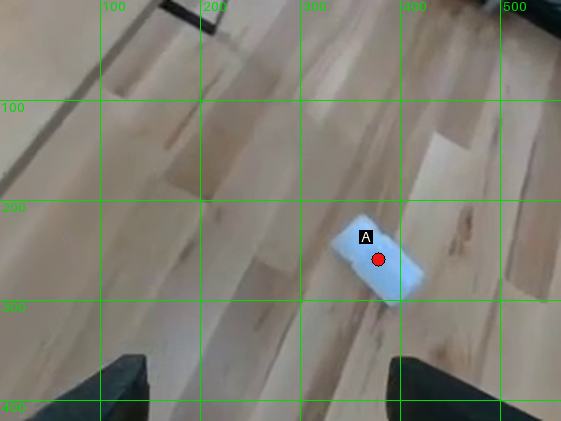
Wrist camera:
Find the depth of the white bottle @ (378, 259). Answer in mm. about 424 mm
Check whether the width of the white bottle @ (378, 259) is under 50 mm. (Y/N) Y
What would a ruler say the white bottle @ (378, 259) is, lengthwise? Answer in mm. about 63 mm
